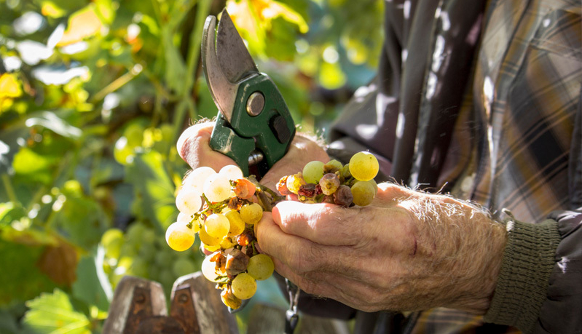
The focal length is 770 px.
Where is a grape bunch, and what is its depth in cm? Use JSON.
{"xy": [245, 207], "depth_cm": 35.1}
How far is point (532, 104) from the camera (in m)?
0.47
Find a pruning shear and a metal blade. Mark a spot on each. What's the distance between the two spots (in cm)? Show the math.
Pruning shear: at (242, 101), depth: about 38.5 cm
Metal blade: at (225, 62), depth: about 38.1 cm
Offset across the image: about 2.1 cm
Depth offset = 38.5 - 38.1 = 0.4 cm
Total distance = sqrt(offset across the image^2 + depth offset^2) = sqrt(2.1^2 + 0.4^2) = 2.1 cm
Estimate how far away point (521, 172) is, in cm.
46.9
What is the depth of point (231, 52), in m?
0.38
